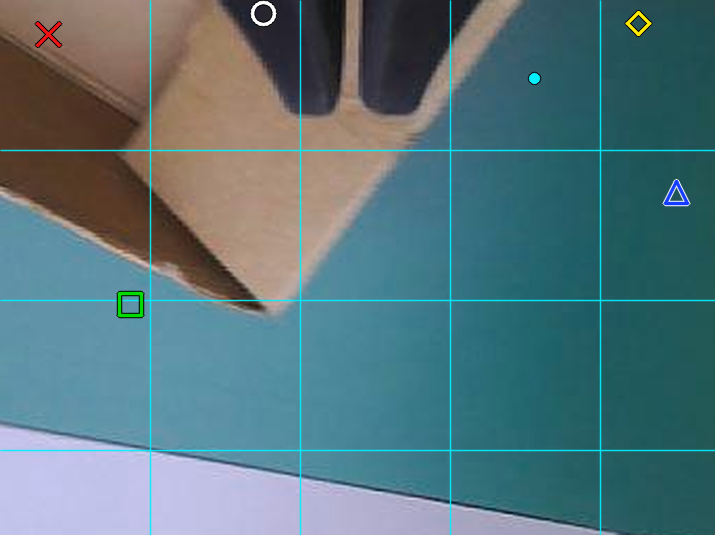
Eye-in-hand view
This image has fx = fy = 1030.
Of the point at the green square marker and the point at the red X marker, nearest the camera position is the point at the red X marker.
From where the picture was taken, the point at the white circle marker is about 3.7in away.
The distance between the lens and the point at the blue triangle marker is 21.2in.
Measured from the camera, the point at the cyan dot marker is 19.9in away.
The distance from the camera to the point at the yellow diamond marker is 19.4in.
